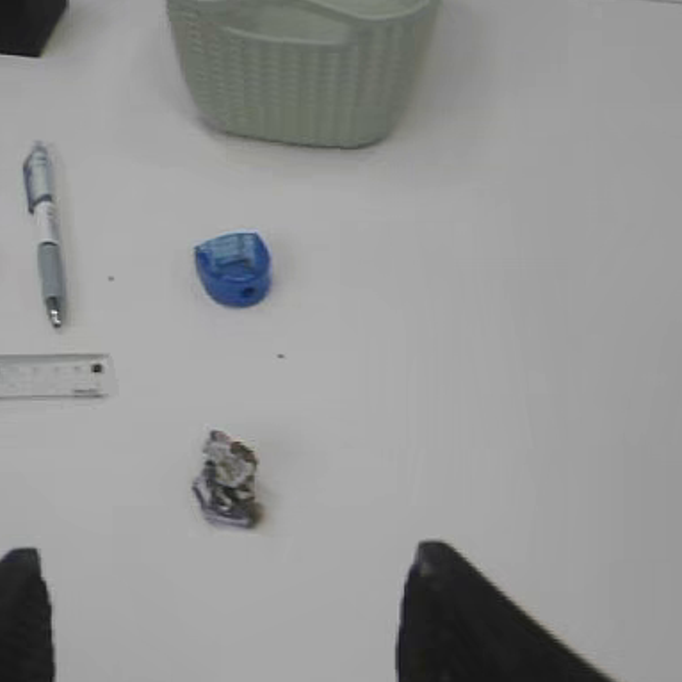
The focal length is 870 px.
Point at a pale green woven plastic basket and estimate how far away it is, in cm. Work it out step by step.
Position in the image: (300, 68)
Endpoints: (184, 70), (415, 70)
Apparent span = 415 - 184 = 231 px
Physical span: about 13.0 cm
Distance = focal length * physical span / apparent span = 870 * 13.0 / 231 = 49.0 cm
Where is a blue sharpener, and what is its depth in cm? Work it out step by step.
Position in the image: (232, 260)
Endpoints: (198, 270), (269, 270)
Apparent span = 269 - 198 = 71 px
Physical span: about 3.6 cm
Distance = focal length * physical span / apparent span = 870 * 3.6 / 71 = 44.1 cm
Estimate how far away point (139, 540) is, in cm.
37.2
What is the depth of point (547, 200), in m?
0.494
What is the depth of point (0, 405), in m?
0.416
